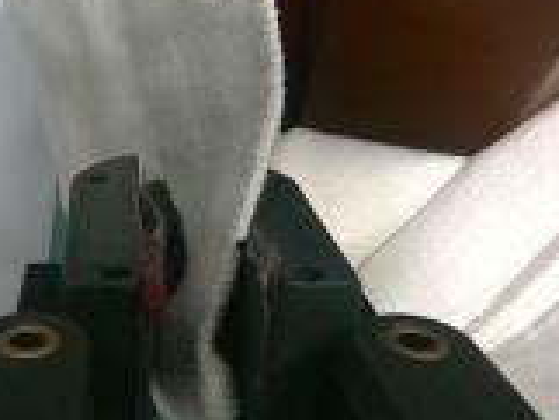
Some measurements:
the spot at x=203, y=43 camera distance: 9 cm
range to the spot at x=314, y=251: 9 cm
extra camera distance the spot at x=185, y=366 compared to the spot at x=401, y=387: 2 cm
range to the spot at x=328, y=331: 8 cm
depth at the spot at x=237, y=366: 9 cm
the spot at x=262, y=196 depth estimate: 10 cm
